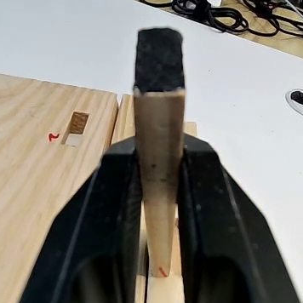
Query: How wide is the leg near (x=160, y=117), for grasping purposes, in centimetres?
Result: 1.3
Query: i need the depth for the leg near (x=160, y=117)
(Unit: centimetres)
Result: 6.9
